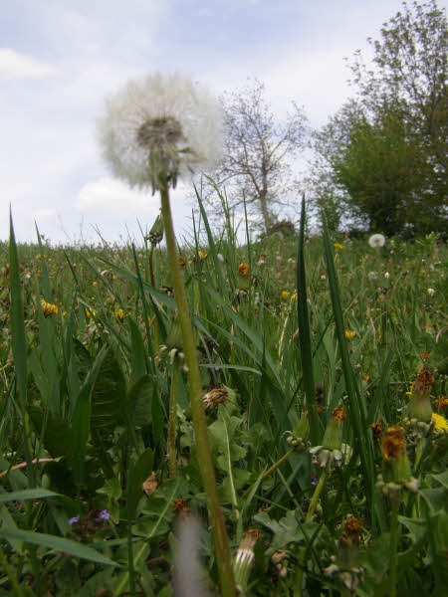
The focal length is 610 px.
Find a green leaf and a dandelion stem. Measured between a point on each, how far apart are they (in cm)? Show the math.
Green leaf: at (109, 395), depth ≈ 32.0 cm
Dandelion stem: at (173, 422), depth ≈ 29.9 cm
Difference across the image ≈ 3.7 cm
Depth difference = 32.0 − 29.9 = 2.1 cm
Distance = √(difference across the image² + depth difference²) = √(3.7² + 2.1²) = 4.3 cm
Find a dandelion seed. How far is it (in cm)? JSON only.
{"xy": [160, 129], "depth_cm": 23.2}
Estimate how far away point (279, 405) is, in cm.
34.3
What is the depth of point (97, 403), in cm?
32.2
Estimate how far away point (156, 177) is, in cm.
22.1
